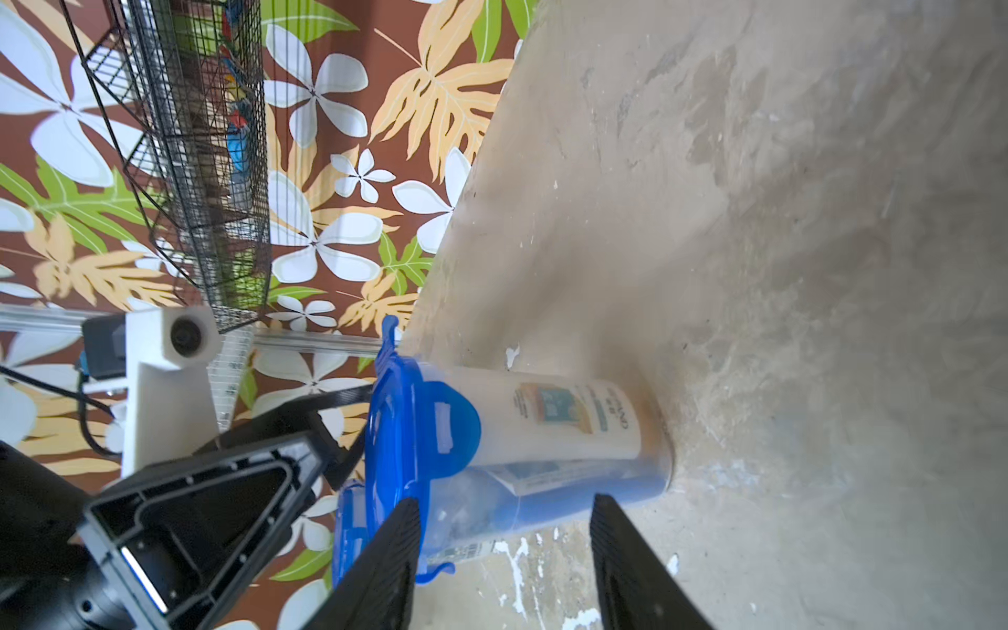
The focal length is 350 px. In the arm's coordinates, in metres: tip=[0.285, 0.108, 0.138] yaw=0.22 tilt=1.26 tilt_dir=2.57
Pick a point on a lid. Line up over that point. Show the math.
Lid: pixel (421, 442)
Spot straight below the gripper: (790, 485)
Offset right in the image ≈ -0.038 m
Offset up in the image ≈ 0.016 m
Image right, in the arm's axes = (cos(yaw), sin(yaw)) = (cos(0.22), sin(0.22)) = (0.976, 0.218)
Image up, in the arm's axes = (-sin(yaw), cos(yaw)) = (-0.218, 0.976)
Move = offset right × image right + offset up × image up = -0.038 × (0.976, 0.218) + 0.016 × (-0.218, 0.976) = (-0.041, 0.007) m
Target = tip + move = (0.285, 0.108) + (-0.041, 0.007) = (0.244, 0.115) m
Length of the move = √((-0.041)² + 0.007²) = 0.042 m
Already lined up (within 0.02 m)? 0.042 ≥ 0.02, so no
